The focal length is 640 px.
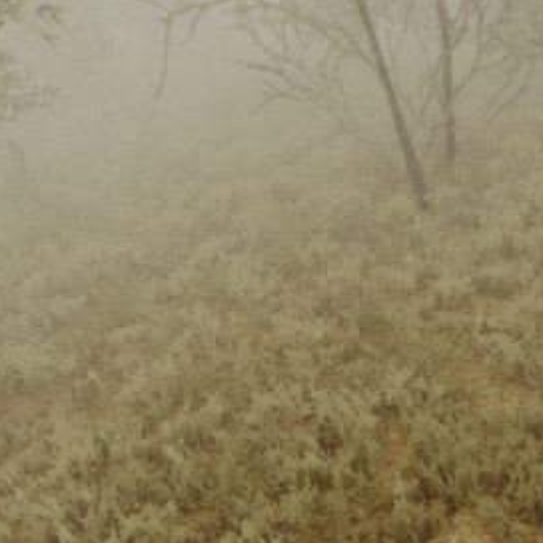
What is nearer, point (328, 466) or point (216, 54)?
point (328, 466)

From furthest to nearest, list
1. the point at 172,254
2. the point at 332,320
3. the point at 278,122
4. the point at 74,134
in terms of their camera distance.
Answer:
the point at 74,134 > the point at 278,122 > the point at 172,254 > the point at 332,320

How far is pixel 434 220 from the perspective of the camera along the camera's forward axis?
787 cm

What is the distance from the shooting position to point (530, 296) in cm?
554

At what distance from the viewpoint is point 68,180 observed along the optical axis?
12576 mm

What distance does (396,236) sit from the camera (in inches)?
312

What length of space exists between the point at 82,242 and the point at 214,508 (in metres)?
5.38

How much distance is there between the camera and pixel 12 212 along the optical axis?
10559 mm

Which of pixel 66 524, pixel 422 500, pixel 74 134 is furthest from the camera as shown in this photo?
pixel 74 134

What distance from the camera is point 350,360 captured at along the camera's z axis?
5562mm

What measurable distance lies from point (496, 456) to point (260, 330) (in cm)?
320

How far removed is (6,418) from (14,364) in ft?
2.28

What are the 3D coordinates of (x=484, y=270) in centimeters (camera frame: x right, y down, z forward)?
(217, -3, 641)

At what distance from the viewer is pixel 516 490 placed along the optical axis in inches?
170

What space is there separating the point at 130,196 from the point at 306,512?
7.35 metres

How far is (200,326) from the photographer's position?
623cm

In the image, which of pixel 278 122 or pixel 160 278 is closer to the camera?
pixel 160 278

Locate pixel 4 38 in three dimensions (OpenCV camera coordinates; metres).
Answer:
(-7.48, -6.62, 17.99)

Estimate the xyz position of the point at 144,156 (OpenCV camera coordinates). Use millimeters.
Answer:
(-2396, -2233, 12189)

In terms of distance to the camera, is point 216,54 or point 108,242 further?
point 216,54

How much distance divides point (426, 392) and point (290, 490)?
125 cm

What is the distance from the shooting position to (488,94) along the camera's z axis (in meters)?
11.8

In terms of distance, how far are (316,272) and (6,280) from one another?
4.23 meters
